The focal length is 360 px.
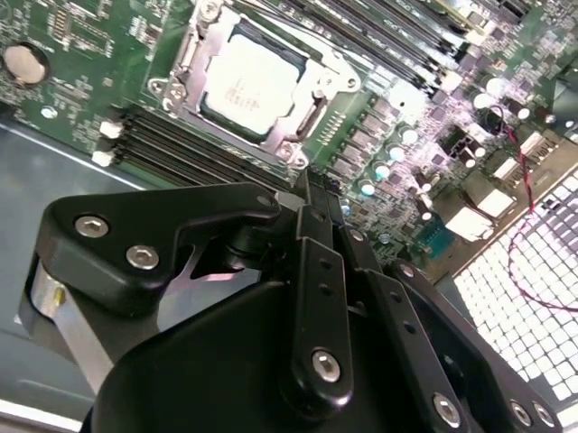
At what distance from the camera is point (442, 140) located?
0.701 ft

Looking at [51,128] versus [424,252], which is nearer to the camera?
[51,128]

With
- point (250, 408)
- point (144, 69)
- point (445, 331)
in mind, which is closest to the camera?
point (250, 408)

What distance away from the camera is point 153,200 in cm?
8.7

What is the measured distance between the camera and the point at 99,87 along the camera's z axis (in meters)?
0.203

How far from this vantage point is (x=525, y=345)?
0.167m

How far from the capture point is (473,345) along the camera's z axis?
0.304 feet

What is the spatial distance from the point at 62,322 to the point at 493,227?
219mm

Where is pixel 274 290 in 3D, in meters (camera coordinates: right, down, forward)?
(-0.003, 0.018, 0.085)

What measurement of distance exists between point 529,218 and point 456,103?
0.075 meters

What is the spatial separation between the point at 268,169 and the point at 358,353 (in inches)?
6.43

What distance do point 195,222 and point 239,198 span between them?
2.0cm

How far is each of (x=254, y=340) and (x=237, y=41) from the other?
0.521 ft

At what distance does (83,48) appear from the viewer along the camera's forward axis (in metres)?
0.192

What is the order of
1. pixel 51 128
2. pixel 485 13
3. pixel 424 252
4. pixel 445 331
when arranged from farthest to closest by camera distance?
pixel 424 252, pixel 51 128, pixel 485 13, pixel 445 331

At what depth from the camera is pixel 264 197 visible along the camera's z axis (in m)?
0.113

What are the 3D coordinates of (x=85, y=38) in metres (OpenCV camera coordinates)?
(-0.108, -0.094, 0.189)

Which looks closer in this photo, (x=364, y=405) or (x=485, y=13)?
(x=364, y=405)

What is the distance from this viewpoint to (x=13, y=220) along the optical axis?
0.261 meters

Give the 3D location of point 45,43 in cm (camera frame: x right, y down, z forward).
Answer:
(-13.0, -9.2, 19.1)

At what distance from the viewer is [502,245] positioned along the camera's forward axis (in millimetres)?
204

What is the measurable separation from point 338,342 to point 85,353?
0.049 metres

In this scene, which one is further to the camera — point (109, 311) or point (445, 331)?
point (445, 331)
